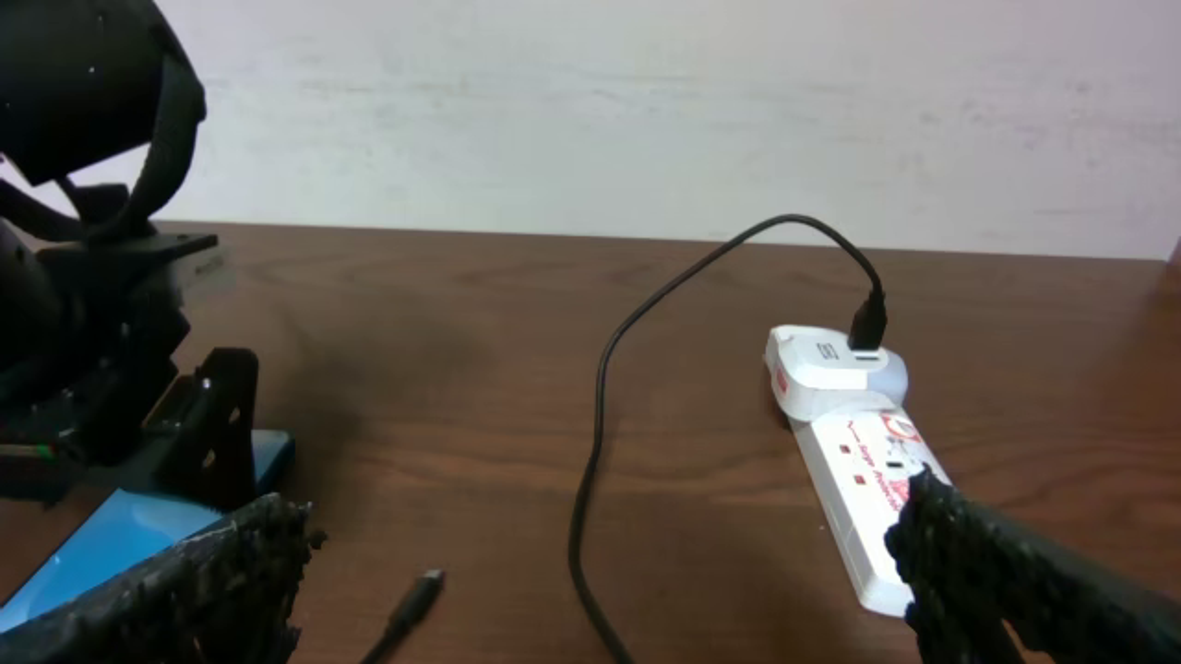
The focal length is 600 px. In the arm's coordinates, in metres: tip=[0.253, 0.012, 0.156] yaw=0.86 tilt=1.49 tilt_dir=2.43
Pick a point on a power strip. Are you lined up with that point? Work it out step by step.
Power strip: pixel (838, 388)
Going straight down, the gripper lands: below the image
Gap right in the image ≈ 0.137 m
Gap up in the image ≈ 0.205 m
Image right, in the arm's axes = (cos(yaw), sin(yaw)) = (cos(0.86), sin(0.86)) = (0.652, 0.758)
Image up, in the arm's axes = (-sin(yaw), cos(yaw)) = (-0.758, 0.652)
Move = gap right · image right + gap up · image up = 0.137 · (0.652, 0.758) + 0.205 · (-0.758, 0.652) = (-0.066, 0.238) m
Goal = tip + move = (0.253, 0.012) + (-0.066, 0.238) = (0.187, 0.250) m
Distance to move = √((-0.066)² + 0.238²) = 0.247 m
Lined up (within 0.02 m)? 0.247 ≥ 0.02, so no
